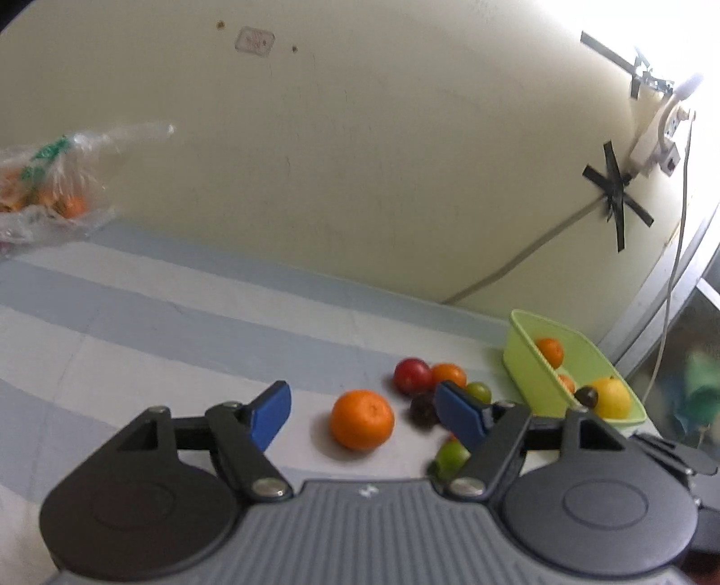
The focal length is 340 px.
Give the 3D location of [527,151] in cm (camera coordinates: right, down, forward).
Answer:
(18.9, -18.6, 34.1)

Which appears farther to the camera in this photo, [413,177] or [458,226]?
[458,226]

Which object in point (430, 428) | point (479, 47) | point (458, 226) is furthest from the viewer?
point (458, 226)

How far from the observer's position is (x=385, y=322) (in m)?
0.35

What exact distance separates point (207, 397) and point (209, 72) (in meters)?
0.29

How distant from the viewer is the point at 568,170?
36.2 cm

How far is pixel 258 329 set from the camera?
259 millimetres

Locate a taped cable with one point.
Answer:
[518,261]

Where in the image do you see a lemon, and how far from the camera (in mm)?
[610,398], 275 mm

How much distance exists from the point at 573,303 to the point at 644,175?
0.26 metres

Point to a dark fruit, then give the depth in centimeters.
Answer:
(423, 410), 23.2 centimeters

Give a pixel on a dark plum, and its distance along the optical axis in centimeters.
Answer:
(587, 396), 25.6 centimeters

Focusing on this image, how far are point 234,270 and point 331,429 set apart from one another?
0.20m

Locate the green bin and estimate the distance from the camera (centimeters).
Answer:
[518,356], 33.1 centimeters

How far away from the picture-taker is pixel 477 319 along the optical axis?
45.8 centimetres

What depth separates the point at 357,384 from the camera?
253mm

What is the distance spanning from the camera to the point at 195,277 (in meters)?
0.28

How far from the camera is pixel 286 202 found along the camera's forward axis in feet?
1.10

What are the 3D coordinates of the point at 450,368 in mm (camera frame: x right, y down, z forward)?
(66, 50, 266)

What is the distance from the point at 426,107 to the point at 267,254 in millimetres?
235

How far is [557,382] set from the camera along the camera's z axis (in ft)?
0.86

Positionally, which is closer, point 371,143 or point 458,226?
point 371,143

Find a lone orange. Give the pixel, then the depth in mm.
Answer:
(362,420), 187 mm
